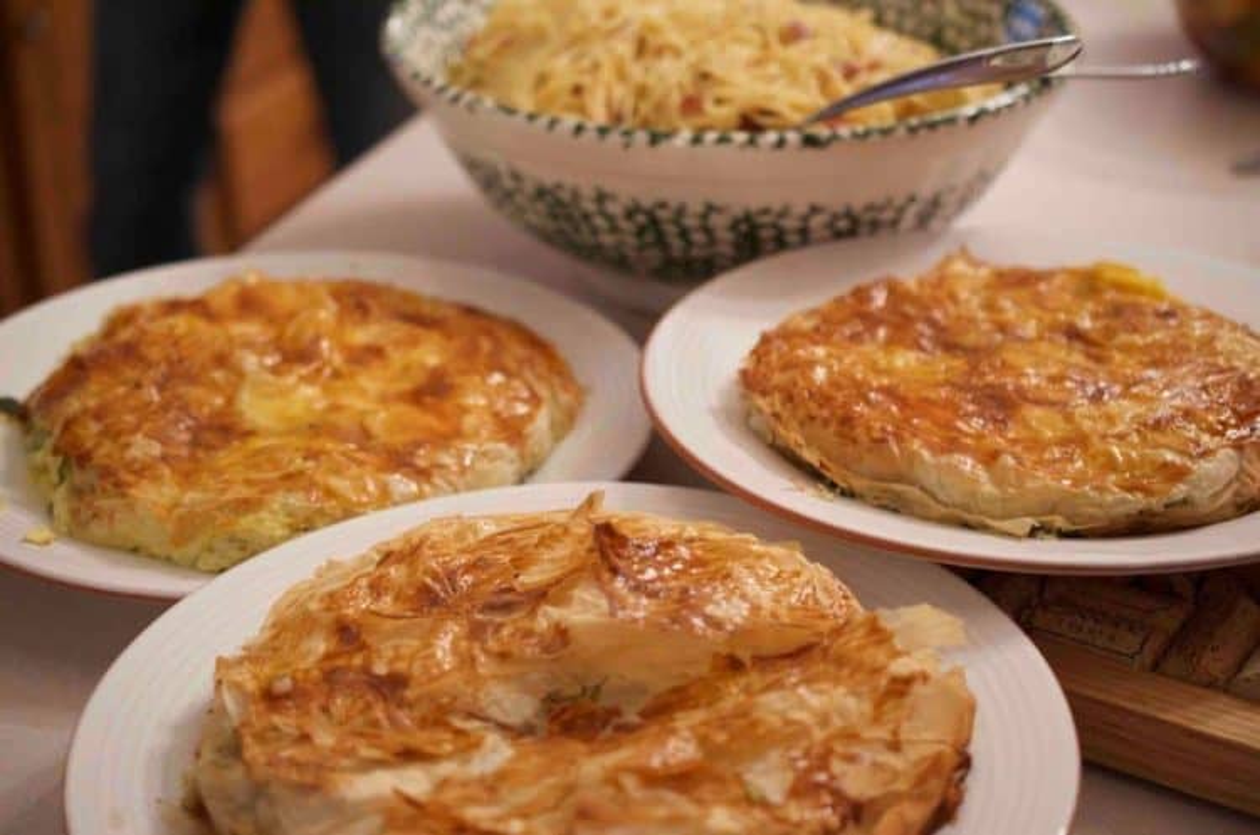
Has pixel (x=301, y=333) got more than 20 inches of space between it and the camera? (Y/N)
Y

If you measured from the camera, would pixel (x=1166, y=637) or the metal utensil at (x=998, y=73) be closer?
pixel (x=1166, y=637)

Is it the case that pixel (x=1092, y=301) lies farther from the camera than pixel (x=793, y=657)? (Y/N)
Y

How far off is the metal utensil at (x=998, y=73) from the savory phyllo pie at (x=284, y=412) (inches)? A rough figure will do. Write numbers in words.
thirteen inches

